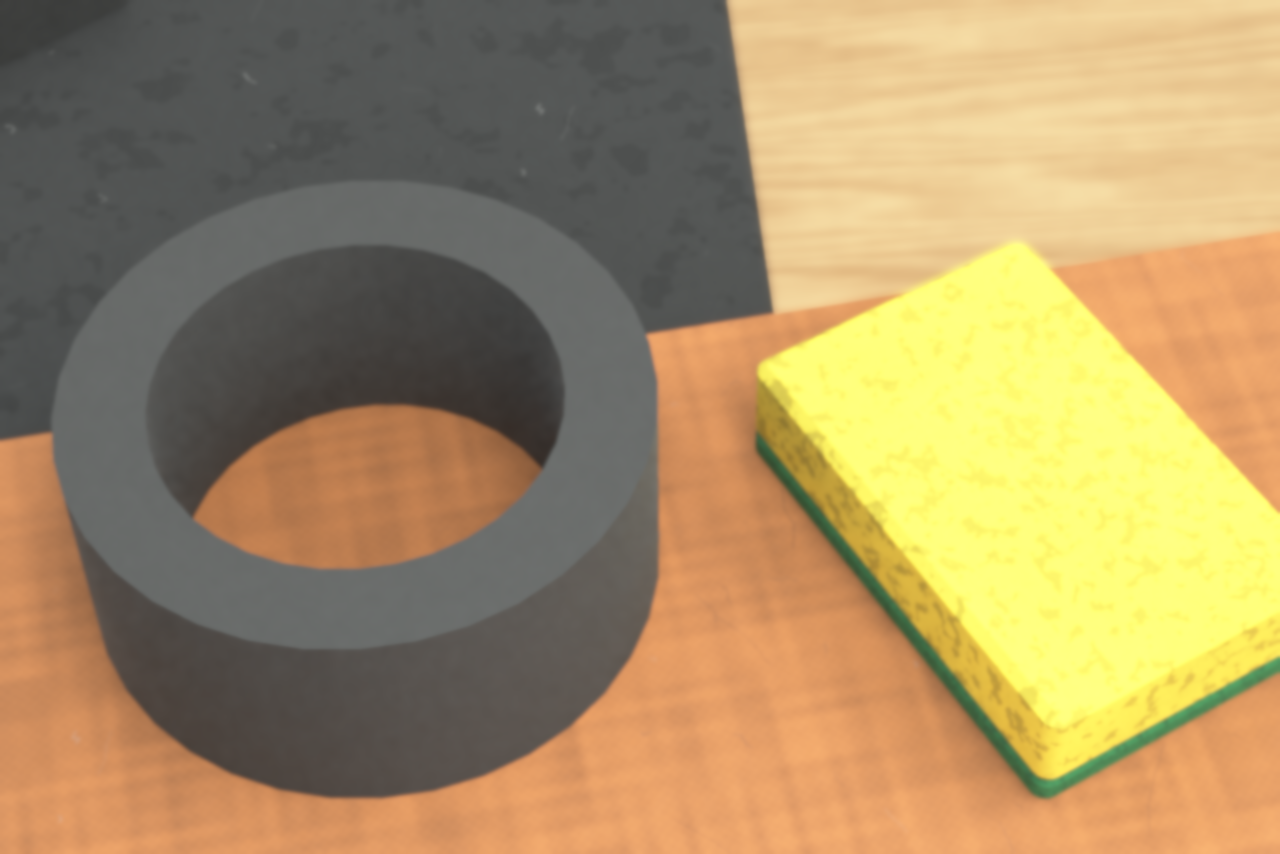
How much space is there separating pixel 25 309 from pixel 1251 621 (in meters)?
0.26

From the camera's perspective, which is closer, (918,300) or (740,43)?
(918,300)

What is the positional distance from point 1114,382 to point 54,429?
19.9 centimetres

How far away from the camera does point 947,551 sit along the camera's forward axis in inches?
20.52

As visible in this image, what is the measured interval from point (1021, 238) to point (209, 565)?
1.43 meters

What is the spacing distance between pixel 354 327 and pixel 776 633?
102mm

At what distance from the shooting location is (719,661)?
0.54m

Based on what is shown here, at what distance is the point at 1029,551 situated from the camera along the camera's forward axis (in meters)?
0.52

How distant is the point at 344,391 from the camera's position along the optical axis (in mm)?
574

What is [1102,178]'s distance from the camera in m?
1.91

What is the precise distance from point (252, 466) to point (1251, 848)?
20.7 centimetres

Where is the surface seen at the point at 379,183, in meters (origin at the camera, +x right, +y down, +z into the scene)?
(-0.050, -0.047, 0.551)

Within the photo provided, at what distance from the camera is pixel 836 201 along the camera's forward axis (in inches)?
74.82

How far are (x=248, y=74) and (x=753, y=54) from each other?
1.37 meters

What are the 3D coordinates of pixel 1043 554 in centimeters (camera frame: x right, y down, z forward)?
(7.3, 2.3, 52.0)

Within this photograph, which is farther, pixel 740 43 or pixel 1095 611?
pixel 740 43

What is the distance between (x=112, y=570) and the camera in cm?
49.4

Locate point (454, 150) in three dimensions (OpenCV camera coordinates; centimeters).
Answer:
(-4.1, -6.1, 62.7)

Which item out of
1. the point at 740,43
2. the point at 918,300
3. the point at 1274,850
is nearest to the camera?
the point at 1274,850

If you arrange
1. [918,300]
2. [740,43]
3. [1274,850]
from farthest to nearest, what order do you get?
[740,43], [918,300], [1274,850]

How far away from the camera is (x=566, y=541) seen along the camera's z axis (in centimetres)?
49.7

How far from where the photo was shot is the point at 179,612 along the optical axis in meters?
0.49
